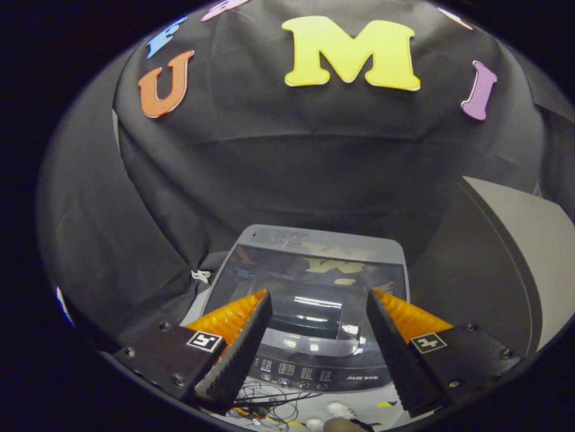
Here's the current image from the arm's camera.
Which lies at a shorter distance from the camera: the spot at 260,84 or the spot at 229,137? The spot at 260,84
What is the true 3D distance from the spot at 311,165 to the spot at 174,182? 0.351 metres
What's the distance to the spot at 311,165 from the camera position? 0.333 metres
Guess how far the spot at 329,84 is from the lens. 0.217 metres
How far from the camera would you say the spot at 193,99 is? 0.261 metres
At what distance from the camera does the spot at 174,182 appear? 0.428 metres
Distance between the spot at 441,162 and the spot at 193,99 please 0.488 metres
